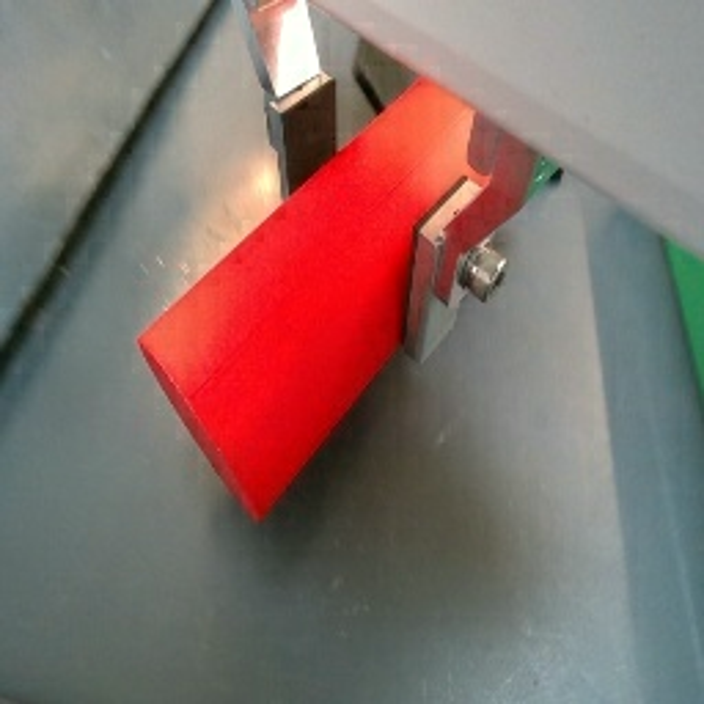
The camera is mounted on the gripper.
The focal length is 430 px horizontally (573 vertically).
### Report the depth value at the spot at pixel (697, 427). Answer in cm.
Around 15.4 cm.

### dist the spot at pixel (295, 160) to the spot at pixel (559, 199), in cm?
approx 13.5 cm

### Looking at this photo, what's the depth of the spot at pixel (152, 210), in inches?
8.4 in, roughly.

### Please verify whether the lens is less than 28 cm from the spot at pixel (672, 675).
Yes.

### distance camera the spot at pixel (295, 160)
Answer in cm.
The spot at pixel (295, 160) sits about 15.7 cm away.

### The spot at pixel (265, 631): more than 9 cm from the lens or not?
Yes.

